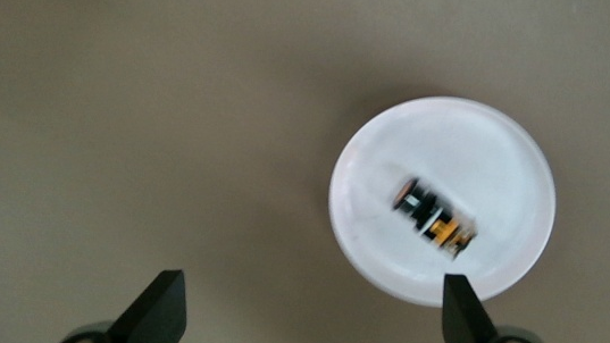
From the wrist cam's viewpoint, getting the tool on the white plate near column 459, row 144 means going up.
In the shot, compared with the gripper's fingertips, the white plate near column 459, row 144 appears higher.
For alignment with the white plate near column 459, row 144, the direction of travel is right.
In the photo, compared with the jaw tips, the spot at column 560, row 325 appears lower.
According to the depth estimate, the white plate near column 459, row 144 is 365 millimeters from the camera.
